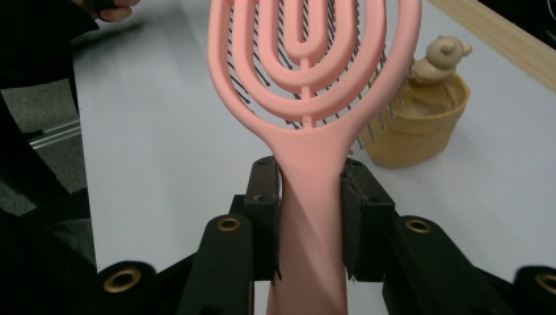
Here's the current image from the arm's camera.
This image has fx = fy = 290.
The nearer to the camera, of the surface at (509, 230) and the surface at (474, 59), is the surface at (509, 230).
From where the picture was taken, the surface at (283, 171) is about 3.4 inches away.
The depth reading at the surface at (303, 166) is 3.3 inches.
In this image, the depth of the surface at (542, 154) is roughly 11.0 inches.
